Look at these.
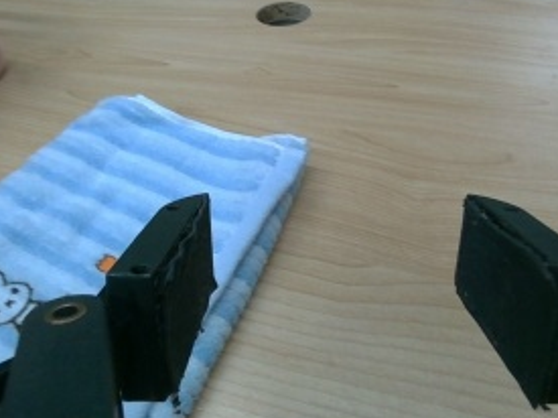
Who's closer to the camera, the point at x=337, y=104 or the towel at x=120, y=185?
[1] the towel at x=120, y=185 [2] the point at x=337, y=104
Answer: 1
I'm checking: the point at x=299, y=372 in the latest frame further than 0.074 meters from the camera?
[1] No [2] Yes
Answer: 2
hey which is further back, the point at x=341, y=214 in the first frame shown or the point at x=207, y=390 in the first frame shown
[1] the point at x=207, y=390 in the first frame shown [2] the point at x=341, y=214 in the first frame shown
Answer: 2
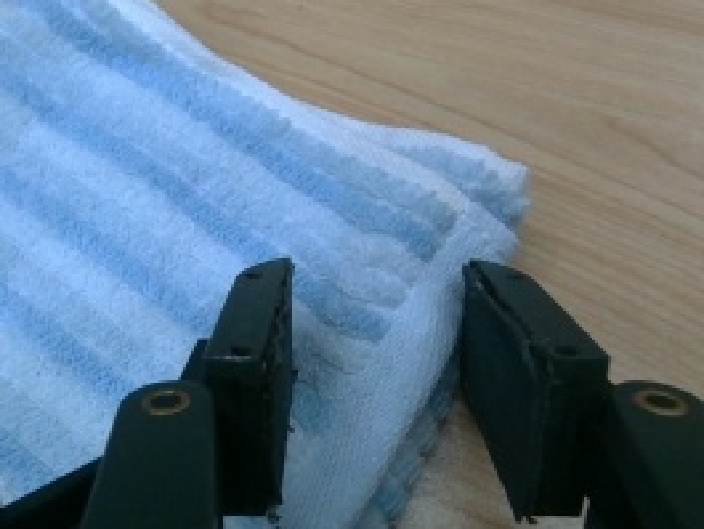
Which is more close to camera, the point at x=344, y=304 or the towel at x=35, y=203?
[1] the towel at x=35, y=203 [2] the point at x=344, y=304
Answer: 2
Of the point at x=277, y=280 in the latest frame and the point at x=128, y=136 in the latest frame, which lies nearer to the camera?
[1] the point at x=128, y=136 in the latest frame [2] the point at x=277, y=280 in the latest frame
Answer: 2
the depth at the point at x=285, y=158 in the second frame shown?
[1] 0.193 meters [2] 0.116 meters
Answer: 2
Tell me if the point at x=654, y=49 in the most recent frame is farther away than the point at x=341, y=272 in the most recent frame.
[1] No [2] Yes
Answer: 2
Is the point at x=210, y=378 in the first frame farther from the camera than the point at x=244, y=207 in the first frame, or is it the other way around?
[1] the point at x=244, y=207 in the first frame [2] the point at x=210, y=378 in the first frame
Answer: 1
